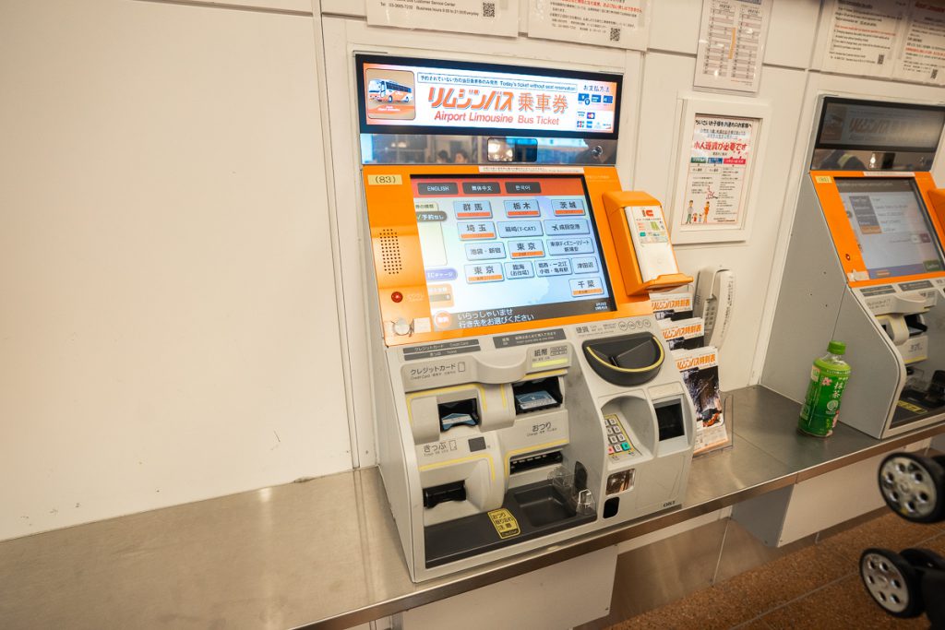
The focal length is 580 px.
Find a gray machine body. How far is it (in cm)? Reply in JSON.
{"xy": [522, 437], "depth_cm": 101.7}
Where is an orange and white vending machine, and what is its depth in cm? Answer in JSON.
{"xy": [513, 313], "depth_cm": 103.1}
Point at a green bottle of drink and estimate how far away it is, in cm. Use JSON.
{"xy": [825, 392], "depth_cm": 133.3}
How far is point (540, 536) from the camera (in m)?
0.968
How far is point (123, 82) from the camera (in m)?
0.951
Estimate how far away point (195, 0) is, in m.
0.952
